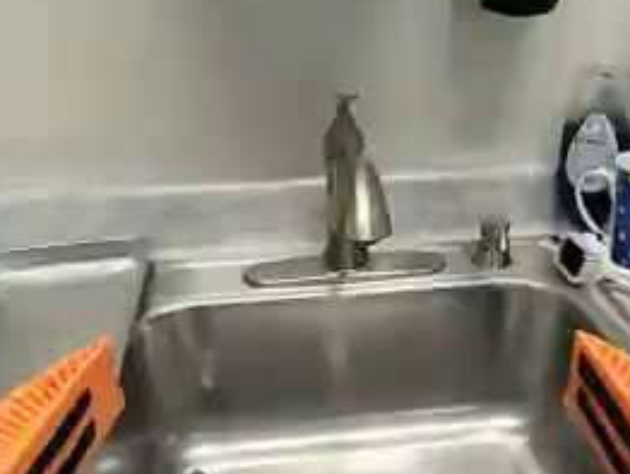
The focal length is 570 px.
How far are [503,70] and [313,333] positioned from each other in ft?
1.39

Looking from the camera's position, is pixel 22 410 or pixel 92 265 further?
pixel 92 265

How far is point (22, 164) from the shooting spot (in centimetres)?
75.5

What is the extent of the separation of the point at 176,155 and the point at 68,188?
14.8 centimetres

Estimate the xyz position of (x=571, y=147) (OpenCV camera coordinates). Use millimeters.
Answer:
(339, -118, 741)

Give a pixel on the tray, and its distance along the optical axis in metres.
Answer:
(6, 338), 0.671 metres

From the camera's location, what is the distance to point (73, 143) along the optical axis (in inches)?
29.39

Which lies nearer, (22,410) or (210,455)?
(22,410)

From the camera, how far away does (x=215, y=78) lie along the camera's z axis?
2.368ft

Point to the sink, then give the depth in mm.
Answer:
(472,400), 769 mm

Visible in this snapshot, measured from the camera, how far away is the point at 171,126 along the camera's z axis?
0.75 metres

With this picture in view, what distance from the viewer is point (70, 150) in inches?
29.58

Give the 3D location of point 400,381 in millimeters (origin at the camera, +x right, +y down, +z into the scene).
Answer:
(113, 189, 756)

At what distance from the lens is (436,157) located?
31.42 inches

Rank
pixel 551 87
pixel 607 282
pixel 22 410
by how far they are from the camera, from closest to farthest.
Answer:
pixel 22 410 < pixel 607 282 < pixel 551 87

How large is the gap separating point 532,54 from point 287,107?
0.33 meters

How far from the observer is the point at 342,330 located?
2.378ft

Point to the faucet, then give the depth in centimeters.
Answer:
[352, 208], 49.7 centimeters

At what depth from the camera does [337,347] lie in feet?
2.40

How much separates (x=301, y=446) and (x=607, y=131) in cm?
55.7
